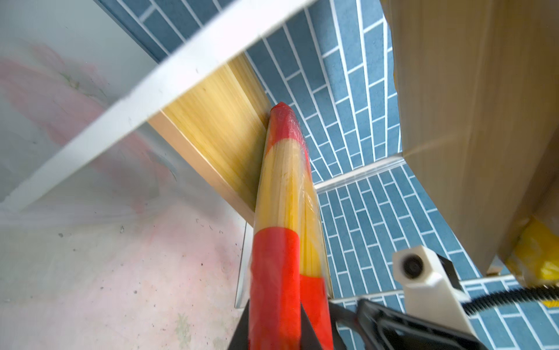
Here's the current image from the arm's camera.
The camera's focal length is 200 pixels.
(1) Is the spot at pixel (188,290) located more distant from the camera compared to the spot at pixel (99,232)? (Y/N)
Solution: Y
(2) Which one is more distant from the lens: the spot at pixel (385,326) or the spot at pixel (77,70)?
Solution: Depth comparison of the spot at pixel (385,326) and the spot at pixel (77,70): the farther is the spot at pixel (77,70).
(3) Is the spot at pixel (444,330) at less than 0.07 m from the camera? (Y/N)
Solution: N
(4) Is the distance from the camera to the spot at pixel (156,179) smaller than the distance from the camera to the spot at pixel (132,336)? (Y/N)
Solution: N
